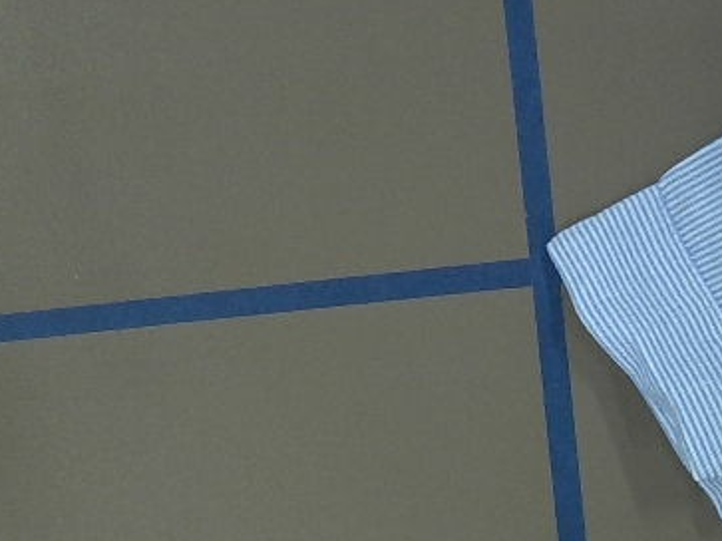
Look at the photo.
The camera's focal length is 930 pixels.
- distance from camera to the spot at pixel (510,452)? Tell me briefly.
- Estimated at 31.8 centimeters.
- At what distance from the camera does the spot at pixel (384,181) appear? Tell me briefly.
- 33.0 centimeters from the camera.
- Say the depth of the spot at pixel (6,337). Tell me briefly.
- Looks like 34.8 centimeters.
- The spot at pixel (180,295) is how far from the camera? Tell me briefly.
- Somewhere near 33.9 centimeters.
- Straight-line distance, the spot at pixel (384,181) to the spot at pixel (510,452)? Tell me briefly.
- 10.5 centimeters
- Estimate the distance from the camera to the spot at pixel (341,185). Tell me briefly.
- 33.3 centimeters, roughly.
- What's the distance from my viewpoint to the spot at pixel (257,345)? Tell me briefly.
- Roughly 33.4 centimeters.
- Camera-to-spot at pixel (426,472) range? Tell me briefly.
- 32.2 centimeters or so.
